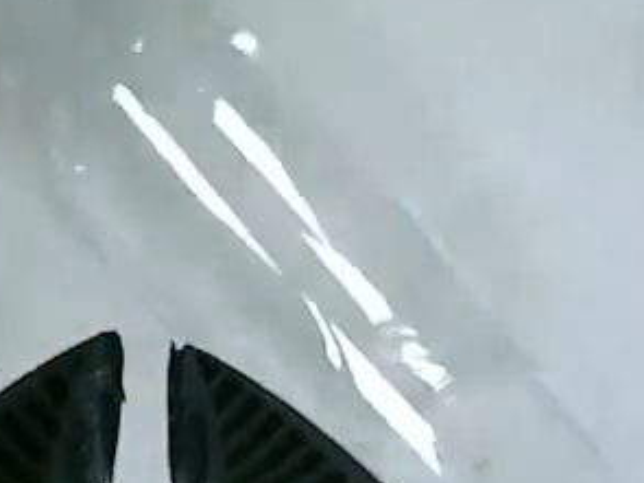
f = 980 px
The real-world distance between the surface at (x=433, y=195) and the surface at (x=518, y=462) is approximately 5.5 centimeters.
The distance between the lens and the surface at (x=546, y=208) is 15.8 centimeters.
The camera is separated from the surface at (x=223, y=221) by 15.7 centimeters.
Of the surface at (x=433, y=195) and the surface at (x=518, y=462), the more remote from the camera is the surface at (x=518, y=462).
